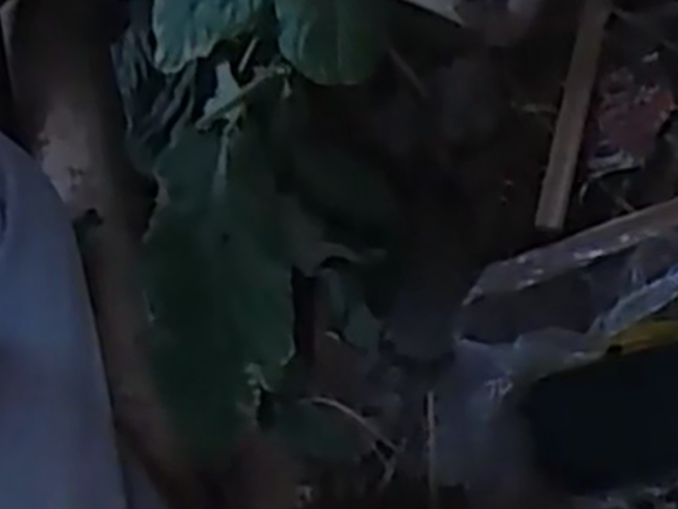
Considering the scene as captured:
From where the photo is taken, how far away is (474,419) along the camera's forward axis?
0.766 m

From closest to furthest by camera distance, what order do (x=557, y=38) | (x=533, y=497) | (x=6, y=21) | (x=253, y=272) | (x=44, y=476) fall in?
(x=44, y=476), (x=253, y=272), (x=533, y=497), (x=6, y=21), (x=557, y=38)

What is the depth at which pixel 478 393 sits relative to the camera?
0.773 meters

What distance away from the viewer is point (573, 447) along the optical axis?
754 mm

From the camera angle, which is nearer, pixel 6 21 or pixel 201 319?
pixel 201 319

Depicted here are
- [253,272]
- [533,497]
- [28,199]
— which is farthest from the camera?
[533,497]

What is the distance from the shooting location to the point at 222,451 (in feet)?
2.183

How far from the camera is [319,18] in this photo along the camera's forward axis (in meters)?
0.673

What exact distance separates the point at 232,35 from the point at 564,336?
0.297m

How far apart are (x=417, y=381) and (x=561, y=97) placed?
265 mm

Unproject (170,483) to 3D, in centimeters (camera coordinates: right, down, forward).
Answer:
(-9.4, 12.8, 65.0)

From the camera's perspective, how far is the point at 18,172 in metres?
0.619

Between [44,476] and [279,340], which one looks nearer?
[44,476]

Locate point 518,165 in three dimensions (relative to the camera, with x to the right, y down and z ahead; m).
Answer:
(0.140, -0.070, 0.874)

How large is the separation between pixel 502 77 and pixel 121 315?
1.165 ft

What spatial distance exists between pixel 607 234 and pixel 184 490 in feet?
1.191

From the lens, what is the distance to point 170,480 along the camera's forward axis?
2.138ft

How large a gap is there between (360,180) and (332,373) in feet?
0.471

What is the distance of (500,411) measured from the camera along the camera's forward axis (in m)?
0.771

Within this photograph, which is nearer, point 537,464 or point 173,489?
point 173,489

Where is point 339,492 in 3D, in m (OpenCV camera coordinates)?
(0.001, 0.149, 0.722)

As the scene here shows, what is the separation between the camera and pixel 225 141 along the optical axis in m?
0.687

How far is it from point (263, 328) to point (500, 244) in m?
0.231
